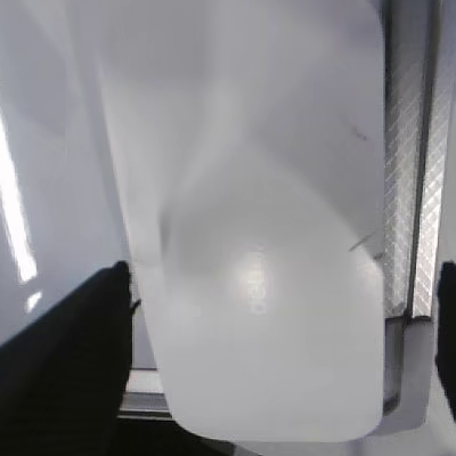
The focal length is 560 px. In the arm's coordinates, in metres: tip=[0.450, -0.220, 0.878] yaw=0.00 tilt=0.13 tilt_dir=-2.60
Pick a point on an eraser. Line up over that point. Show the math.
Eraser: at (257, 208)
Where the gripper would land: (285, 267)
Error right in the image ≈ -0.006 m
Error up in the image ≈ 0.015 m
Image right, in the arm's axes = (cos(yaw), sin(yaw)) = (cos(0.00), sin(0.00)) = (1.000, 0.000)
Image up, in the arm's axes = (-sin(yaw), cos(yaw)) = (0.000, 1.000)
Move = error right × image right + error up × image up = -0.006 × (1.000, 0.000) + 0.015 × (0.000, 1.000) = (-0.006, 0.015) m
New position = tip + move = (0.450, -0.220) + (-0.006, 0.015) = (0.444, -0.205) m
Length of the move = √((-0.006)² + 0.015²) = 0.016 m
Already lined up (within 0.02 m)? 0.016 < 0.02, so yes
